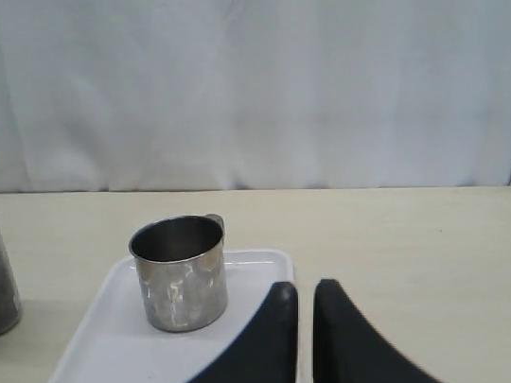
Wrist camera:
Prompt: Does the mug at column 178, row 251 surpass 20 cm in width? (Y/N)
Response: N

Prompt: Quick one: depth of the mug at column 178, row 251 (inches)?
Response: 18.6 in

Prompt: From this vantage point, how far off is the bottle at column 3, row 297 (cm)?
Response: 42.6 cm

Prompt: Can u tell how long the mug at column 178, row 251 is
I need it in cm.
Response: 11.1 cm

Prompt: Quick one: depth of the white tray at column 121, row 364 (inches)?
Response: 15.6 in

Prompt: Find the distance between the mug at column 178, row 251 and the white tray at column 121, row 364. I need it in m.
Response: 0.120 m

